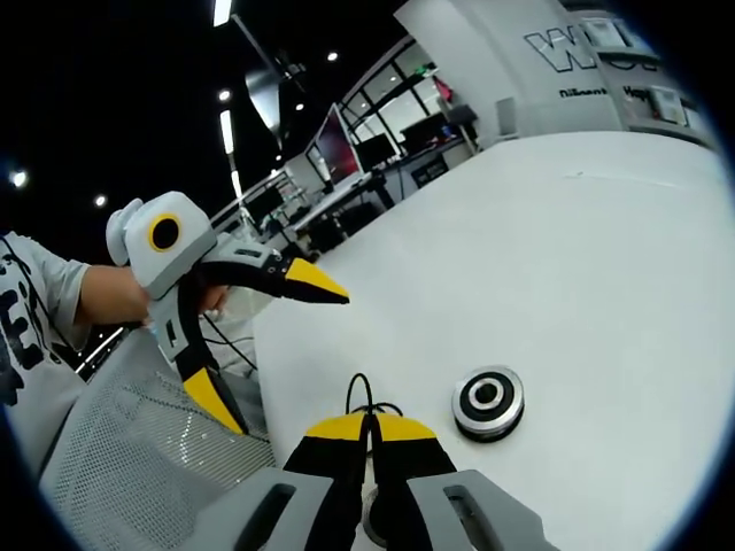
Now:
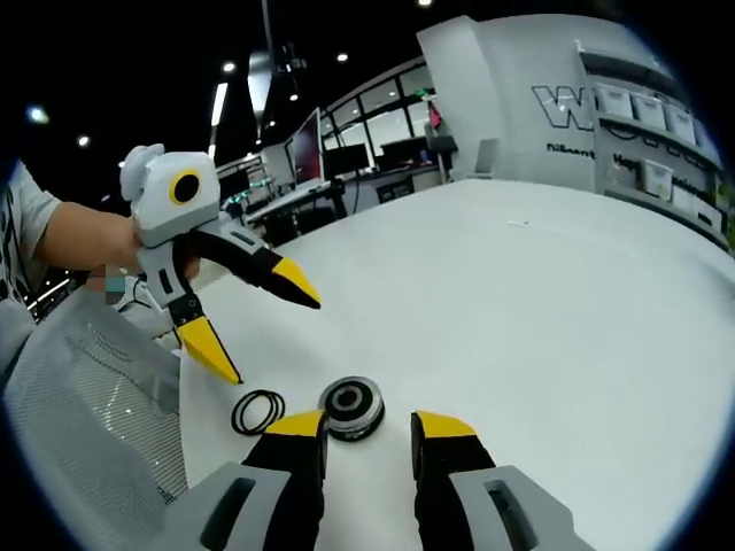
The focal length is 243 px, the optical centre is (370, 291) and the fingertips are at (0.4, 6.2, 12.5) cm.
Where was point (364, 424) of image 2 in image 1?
[507, 422]
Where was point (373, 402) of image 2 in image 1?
[514, 398]
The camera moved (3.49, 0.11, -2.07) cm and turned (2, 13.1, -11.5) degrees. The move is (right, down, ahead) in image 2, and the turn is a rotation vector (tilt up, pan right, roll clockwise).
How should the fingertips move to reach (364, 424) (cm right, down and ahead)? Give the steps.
In image 1: (507, 422)
Lens distortion: too large to triangulate
Estimated depth ≈ 12.7 cm
Right of the camera ≈ -0.3 cm
Down from the camera ≈ 7.8 cm
Offset = (right, down, depth) - fingertips = (-0.3, 7.8, 12.7) - (0.4, 6.2, 12.5) = (-0.7, 1.6, 0.2) cm
Would closing now pinch that exact spot? maybe
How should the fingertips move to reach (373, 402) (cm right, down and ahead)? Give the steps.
In image 1: (514, 398)
Lens distortion: too large to triangulate
Estimated depth ≈ 13.7 cm
Right of the camera ≈ 0.2 cm
Down from the camera ≈ 6.8 cm
Offset = (right, down, depth) - fingertips = (0.2, 6.8, 13.7) - (0.4, 6.2, 12.5) = (-0.2, 0.6, 1.2) cm
Would closing now pinch that exact spot? maybe
